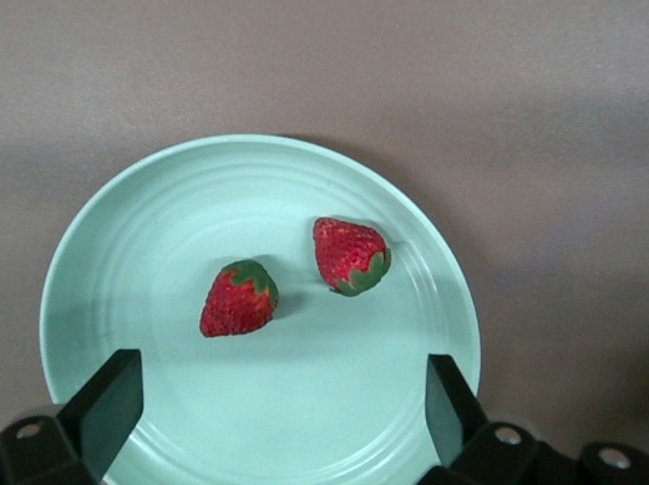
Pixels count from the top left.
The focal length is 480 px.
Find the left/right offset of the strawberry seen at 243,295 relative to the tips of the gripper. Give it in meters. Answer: The lateral shift required before the jaws line up with the strawberry seen at 243,295 is 0.020 m to the left.
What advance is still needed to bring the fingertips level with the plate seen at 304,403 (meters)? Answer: To be level with the plate seen at 304,403, the gripper must still advance 0.071 m.
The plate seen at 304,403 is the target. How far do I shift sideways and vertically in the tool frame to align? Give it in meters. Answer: In the gripper frame, pointing the fingers straight at the plate seen at 304,403 calls for a shift of 0.005 m to the right and 0.046 m down.
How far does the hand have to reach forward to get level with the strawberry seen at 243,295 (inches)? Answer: The along-axis distance from the fingertips to the strawberry seen at 243,295 works out to 1.6 in.
